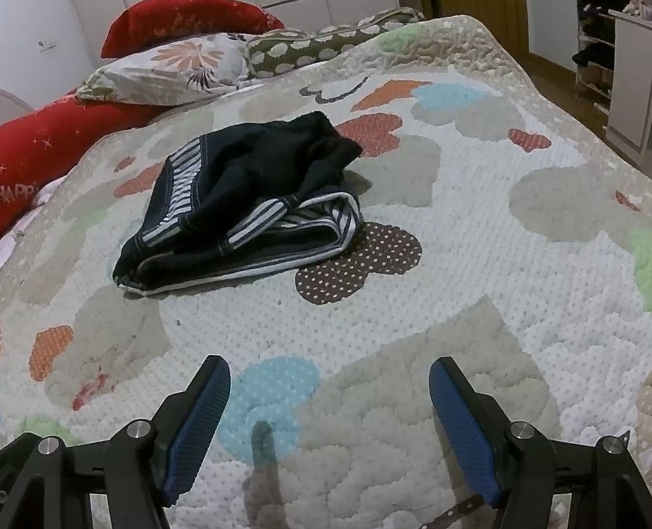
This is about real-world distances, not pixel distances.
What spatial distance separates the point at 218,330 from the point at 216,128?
0.39 meters

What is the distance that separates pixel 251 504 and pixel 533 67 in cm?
314.7

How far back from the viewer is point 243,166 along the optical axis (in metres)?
0.21

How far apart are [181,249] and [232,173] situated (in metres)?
0.06

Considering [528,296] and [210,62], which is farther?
[210,62]

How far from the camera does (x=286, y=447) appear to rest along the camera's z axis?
129 mm

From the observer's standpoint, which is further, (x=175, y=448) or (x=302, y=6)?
(x=302, y=6)

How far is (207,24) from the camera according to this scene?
0.74m

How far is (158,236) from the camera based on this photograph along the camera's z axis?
0.657ft

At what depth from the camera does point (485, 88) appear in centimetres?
35.2

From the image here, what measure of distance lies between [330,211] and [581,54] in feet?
7.23

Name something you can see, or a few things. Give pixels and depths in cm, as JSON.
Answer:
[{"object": "pants", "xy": [245, 204], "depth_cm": 20.3}, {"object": "bed quilt", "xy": [527, 276], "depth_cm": 16.1}]

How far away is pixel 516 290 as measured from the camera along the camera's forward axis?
157 millimetres

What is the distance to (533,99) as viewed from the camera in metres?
0.34

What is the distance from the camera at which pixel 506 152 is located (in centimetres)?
25.3

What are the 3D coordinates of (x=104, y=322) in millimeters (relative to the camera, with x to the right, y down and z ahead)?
(-166, 43, 213)

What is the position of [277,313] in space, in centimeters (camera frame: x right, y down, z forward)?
(-2.7, 2.7, 18.3)

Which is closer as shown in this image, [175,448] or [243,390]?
[175,448]
